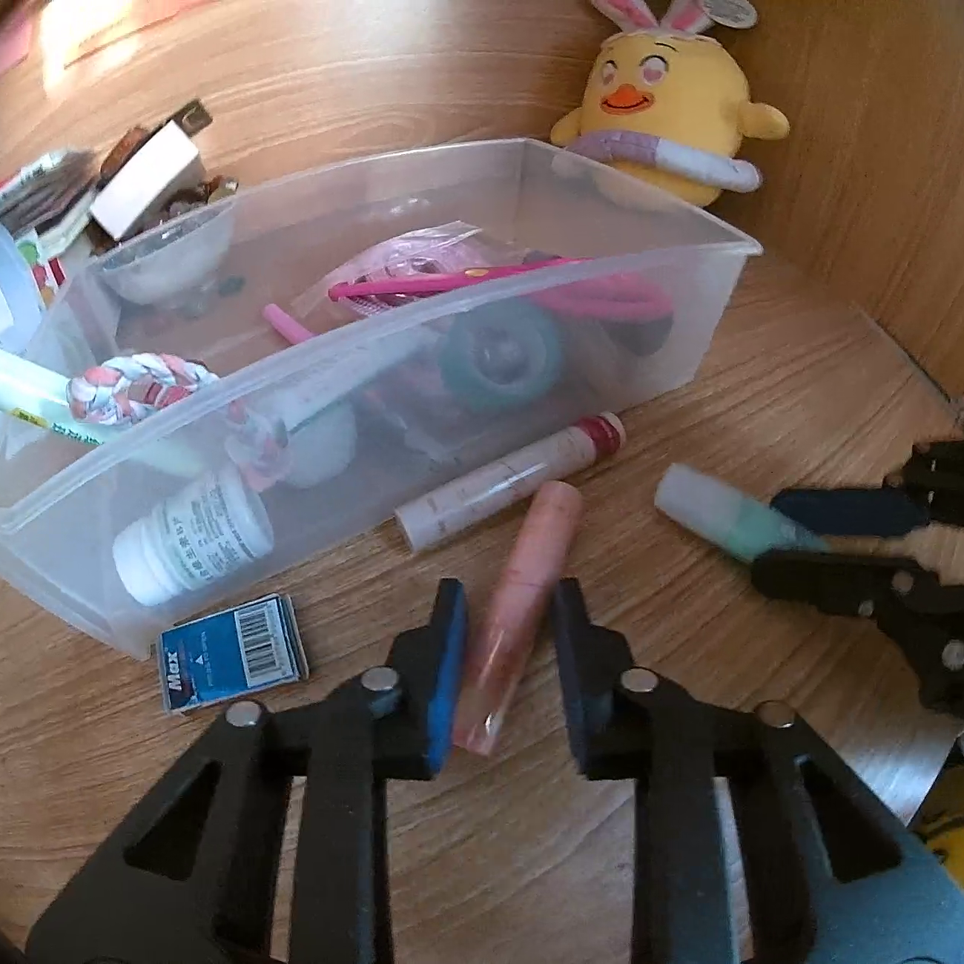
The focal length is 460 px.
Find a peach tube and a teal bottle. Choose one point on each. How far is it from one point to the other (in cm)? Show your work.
Peach tube: pixel (523, 601), depth ≈ 11.9 cm
Teal bottle: pixel (727, 516), depth ≈ 13.1 cm
Gap in the image plane ≈ 6.8 cm
Depth gap = 13.1 - 11.9 = 1.2 cm
Straight-line distance = sqrt(gap in the image plane^2 + depth gap^2) = sqrt(6.8^2 + 1.2^2) = 6.9 cm
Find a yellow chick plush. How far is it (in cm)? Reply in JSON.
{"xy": [668, 112], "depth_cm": 23.2}
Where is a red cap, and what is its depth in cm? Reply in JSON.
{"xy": [602, 433], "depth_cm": 15.3}
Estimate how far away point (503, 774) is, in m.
0.100
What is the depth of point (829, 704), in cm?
10.9
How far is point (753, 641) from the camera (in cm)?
12.3
